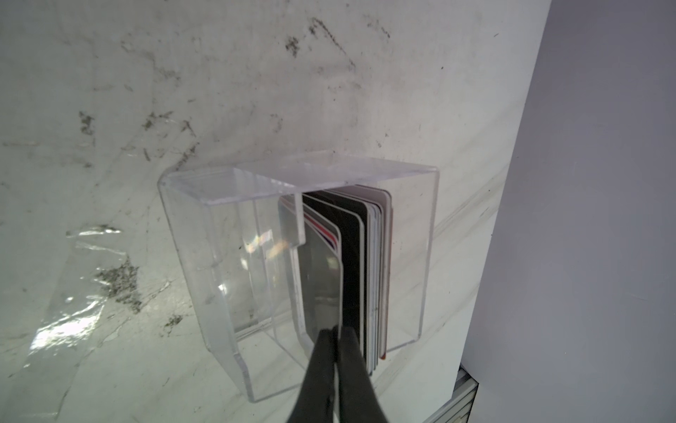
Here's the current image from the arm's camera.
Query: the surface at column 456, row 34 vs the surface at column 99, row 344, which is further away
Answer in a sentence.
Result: That's the surface at column 456, row 34.
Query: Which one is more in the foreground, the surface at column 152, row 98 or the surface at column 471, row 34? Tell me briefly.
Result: The surface at column 152, row 98, it seems.
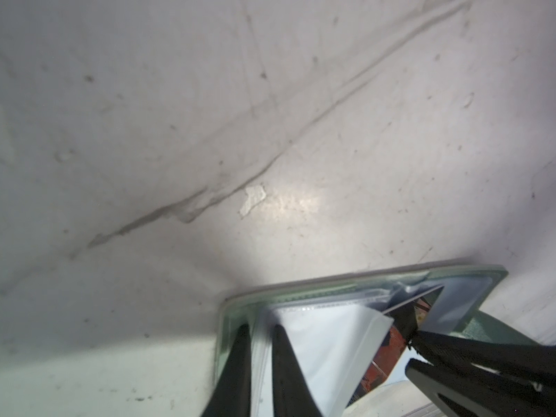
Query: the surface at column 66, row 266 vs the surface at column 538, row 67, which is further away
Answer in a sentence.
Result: That's the surface at column 538, row 67.
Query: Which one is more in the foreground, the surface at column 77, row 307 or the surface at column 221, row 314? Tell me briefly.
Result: The surface at column 77, row 307, it seems.
